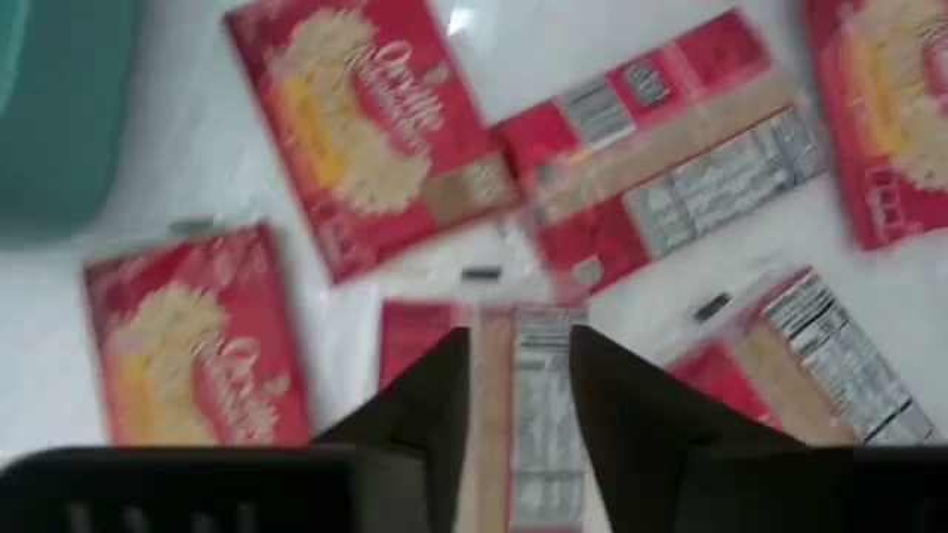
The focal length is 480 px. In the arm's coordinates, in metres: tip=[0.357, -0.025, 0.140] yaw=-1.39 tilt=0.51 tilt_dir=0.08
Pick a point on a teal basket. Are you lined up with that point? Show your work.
Teal basket: at (67, 39)
Where the gripper would land: (485, 350)
Gap right in the picture ≈ -0.183 m
Gap up in the picture ≈ 0.134 m
Picture right, in the arm's axes = (cos(yaw), sin(yaw)) = (cos(-1.39), sin(-1.39)) = (0.180, -0.984)
Picture up, in the arm's axes = (-sin(yaw), cos(yaw)) = (0.984, 0.180)
Move = gap right · picture right + gap up · picture up = -0.183 · (0.180, -0.984) + 0.134 · (0.984, 0.180) = (0.099, 0.204) m
New position = tip + move = (0.357, -0.025) + (0.099, 0.204) = (0.456, 0.179) m
Distance to move = √(0.099² + 0.204²) = 0.227 m
Lined up (within 0.02 m)? 0.227 ≥ 0.02, so no
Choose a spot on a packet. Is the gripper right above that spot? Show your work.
Packet: at (393, 157)
Where the gripper would land: (485, 350)
Gap right in the picture ≈ -0.046 m
Gap up in the picture ≈ 0.097 m
Picture right, in the arm's axes = (cos(yaw), sin(yaw)) = (cos(-1.39), sin(-1.39)) = (0.180, -0.984)
Picture up, in the arm's axes = (-sin(yaw), cos(yaw)) = (0.984, 0.180)
Move = gap right · picture right + gap up · picture up = -0.046 · (0.180, -0.984) + 0.097 · (0.984, 0.180) = (0.087, 0.063) m
New position = tip + move = (0.357, -0.025) + (0.087, 0.063) = (0.444, 0.038) m
Distance to move = √(0.087² + 0.063²) = 0.107 m
Lined up (within 0.02 m)? 0.107 ≥ 0.02, so no
